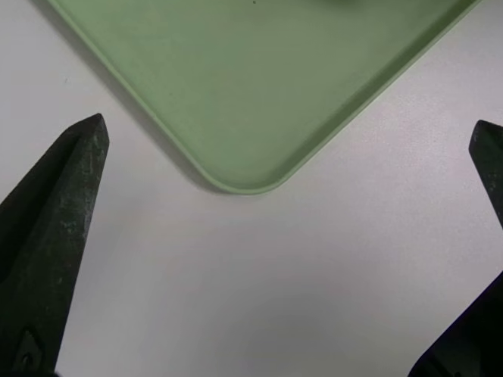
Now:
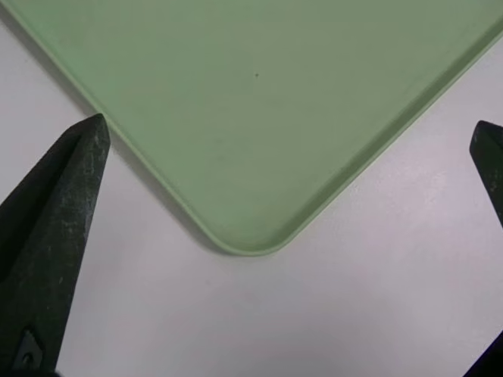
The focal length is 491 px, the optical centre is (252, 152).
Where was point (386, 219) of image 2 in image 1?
[387, 159]
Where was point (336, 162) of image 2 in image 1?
[337, 98]
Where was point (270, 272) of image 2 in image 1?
[265, 211]
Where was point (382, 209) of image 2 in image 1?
[383, 148]
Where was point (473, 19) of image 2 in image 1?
out of view
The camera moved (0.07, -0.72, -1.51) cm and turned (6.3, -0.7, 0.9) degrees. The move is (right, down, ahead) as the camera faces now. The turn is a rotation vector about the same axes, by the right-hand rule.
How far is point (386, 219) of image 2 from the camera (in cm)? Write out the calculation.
In image 1: (387, 159)
Lens distortion: small
Without the rotation = (387, 159) rotated by (-6.3, 0.7, -0.9) degrees = (395, 211)
Parallax in x = 395 - 386 = 9 px, too small to triangulate
Depth ≈ 30.8 cm
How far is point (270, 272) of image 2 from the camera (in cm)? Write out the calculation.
In image 1: (265, 211)
Lens distortion: small
Without the rotation = (265, 211) rotated by (-6.3, 0.7, -0.9) degrees = (273, 266)
Parallax in y = 266 - 272 = -6 px, too small to triangulate
Depth ≈ 29.3 cm
